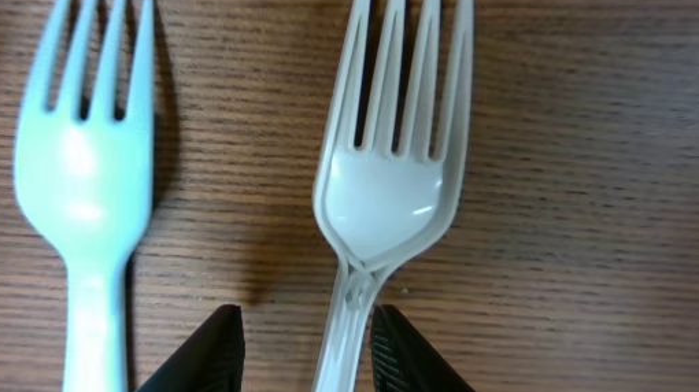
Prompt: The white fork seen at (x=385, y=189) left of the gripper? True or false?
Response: False

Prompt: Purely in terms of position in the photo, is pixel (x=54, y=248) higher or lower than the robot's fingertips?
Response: Pixel (x=54, y=248) is higher in the photo.

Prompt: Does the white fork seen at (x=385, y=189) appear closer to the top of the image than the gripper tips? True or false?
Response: True.

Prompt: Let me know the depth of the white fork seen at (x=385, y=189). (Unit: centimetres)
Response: It's roughly 8.6 centimetres from the lens.

